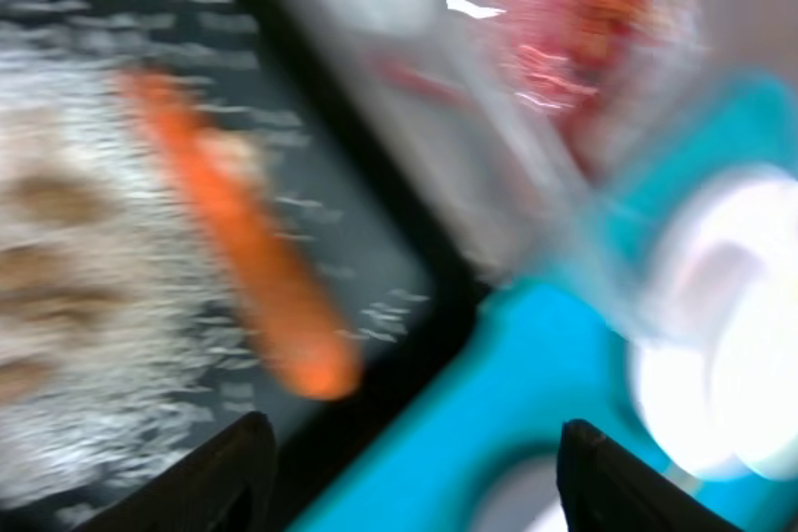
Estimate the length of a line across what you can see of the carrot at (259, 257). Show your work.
Physical size ≈ 13.6 cm
Endpoints: (168, 78), (331, 397)
Size in pixels = √((331 - 168)² + (397 - 78)²) = 358 px
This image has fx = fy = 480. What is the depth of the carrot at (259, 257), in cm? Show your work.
Distance = focal length · physical size / size in pixels = 480 · 13.6 / 358 = 18.2 cm
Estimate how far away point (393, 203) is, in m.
0.201
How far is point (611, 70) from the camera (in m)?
0.203
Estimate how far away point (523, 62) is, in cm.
19.5
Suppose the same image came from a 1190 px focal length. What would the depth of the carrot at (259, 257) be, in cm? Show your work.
Distance = focal length · physical size / size in pixels = 1190 · 13.6 / 358 = 45.2 cm
